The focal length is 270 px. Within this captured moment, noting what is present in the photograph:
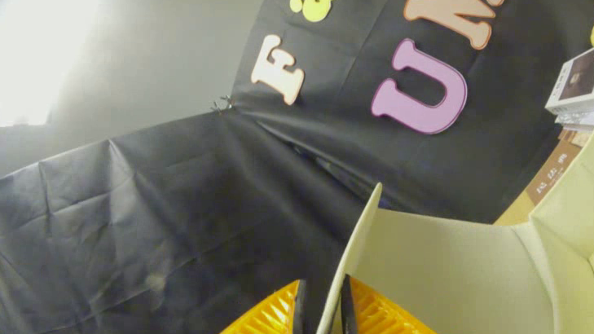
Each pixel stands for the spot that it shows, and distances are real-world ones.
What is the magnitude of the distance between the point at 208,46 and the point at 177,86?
0.32 meters

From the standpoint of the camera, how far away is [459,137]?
2.685ft

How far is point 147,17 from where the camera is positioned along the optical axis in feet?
3.42

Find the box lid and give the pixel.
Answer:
[359,241]

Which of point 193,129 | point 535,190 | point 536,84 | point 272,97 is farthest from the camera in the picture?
point 272,97

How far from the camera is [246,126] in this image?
4.190 feet

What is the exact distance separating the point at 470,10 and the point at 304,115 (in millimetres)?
883

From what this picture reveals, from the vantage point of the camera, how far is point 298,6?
103.6cm

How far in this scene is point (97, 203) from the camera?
2.155ft

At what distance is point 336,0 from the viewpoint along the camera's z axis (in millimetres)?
923

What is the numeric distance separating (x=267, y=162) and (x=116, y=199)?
0.60m

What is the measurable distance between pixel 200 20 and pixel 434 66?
4.064 ft

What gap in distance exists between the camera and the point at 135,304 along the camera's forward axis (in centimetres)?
45.1

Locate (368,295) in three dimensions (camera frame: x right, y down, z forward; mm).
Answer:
(34, 72, 113)

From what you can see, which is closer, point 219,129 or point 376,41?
point 376,41

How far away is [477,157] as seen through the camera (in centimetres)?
79.3

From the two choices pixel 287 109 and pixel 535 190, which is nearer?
pixel 535 190

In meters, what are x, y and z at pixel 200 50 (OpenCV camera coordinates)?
(-0.574, -0.770, 1.333)
